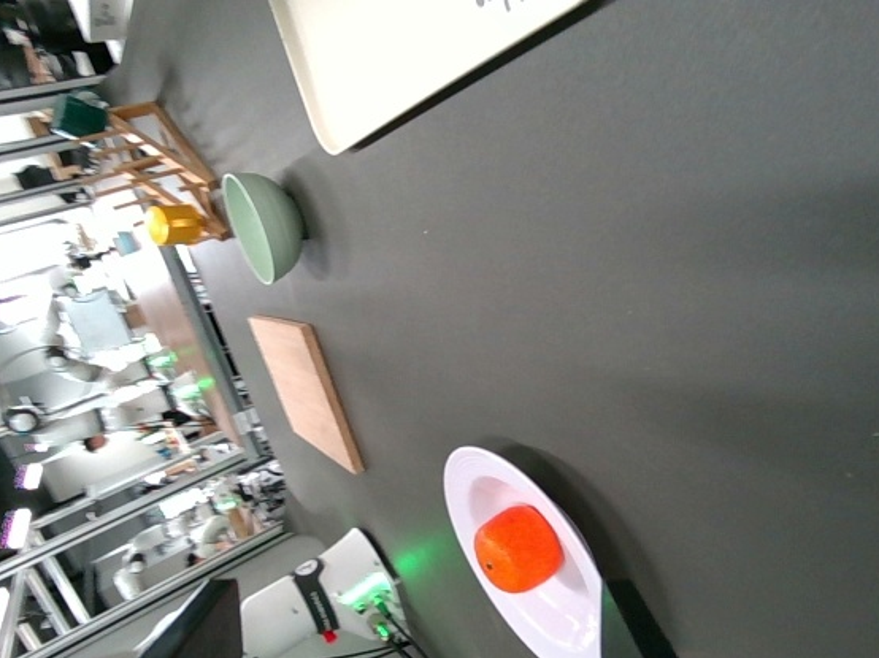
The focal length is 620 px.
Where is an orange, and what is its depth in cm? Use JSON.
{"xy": [519, 546], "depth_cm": 47.8}
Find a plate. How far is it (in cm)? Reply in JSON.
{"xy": [570, 647], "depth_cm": 50.8}
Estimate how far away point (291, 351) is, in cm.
96.2
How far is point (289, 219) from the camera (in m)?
0.702
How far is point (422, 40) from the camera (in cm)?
38.9
